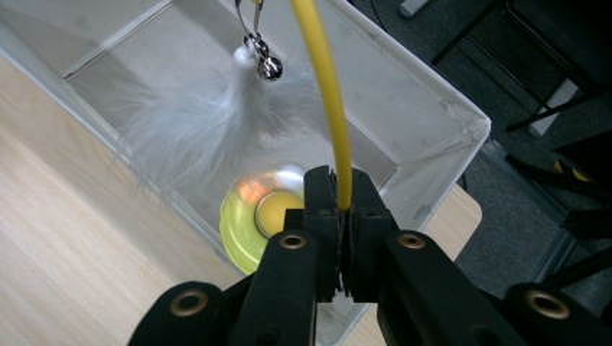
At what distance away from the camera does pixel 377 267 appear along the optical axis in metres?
0.081

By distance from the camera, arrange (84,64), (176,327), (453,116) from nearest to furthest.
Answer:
(176,327)
(453,116)
(84,64)

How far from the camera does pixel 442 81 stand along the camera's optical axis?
1.083 feet

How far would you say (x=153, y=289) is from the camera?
0.414 m

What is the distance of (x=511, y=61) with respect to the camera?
137.4 cm

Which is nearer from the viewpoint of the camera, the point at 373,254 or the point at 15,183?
the point at 373,254

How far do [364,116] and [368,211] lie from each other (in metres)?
0.420

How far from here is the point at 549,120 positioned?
130.0 cm

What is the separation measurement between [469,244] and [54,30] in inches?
51.33

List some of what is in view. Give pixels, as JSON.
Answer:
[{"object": "yellow cat toy", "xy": [263, 216]}]

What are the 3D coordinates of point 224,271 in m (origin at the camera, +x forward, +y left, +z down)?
(0.432, 0.112, 0.137)

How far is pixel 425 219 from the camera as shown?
28.7cm

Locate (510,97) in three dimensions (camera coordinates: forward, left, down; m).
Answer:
(1.342, -0.882, -0.325)

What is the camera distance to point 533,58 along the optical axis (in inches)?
54.93

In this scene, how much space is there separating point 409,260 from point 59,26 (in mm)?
562

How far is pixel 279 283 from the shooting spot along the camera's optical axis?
0.061 m

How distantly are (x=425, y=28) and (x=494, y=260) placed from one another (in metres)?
0.998

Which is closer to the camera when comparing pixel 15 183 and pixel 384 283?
pixel 384 283
